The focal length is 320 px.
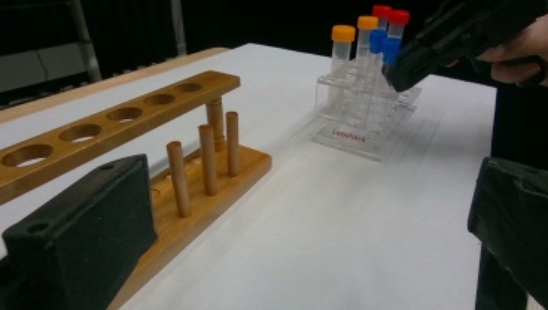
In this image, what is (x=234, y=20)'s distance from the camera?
140.1cm

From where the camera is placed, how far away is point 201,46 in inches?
62.99

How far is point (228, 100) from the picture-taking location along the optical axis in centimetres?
45.8

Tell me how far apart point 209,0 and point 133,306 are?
147.6cm

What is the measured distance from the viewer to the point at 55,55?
1.627m

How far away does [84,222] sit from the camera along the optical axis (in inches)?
2.42

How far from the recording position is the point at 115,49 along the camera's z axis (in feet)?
7.562

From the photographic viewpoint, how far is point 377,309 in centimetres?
18.9

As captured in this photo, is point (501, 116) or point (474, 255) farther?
point (501, 116)

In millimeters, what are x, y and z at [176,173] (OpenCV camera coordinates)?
(-63, 12, 212)

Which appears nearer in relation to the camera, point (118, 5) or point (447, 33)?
point (447, 33)

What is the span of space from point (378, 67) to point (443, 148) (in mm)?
113

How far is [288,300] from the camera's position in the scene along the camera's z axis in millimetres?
194

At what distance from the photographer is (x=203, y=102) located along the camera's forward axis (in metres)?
0.251

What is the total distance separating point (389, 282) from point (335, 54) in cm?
20.7

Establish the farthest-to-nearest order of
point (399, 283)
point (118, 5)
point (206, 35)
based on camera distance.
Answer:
point (118, 5)
point (206, 35)
point (399, 283)

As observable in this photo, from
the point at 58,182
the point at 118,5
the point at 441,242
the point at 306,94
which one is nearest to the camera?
the point at 441,242

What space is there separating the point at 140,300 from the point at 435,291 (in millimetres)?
181

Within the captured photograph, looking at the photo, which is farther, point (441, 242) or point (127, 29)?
point (127, 29)

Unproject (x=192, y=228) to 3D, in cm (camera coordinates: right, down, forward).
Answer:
(-5.7, 5.2, 23.0)

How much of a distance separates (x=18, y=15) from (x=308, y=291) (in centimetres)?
215.1

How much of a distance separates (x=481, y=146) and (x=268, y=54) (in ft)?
1.463

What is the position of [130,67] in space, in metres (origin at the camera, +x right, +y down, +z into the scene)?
(-1.083, -0.658, 2.454)
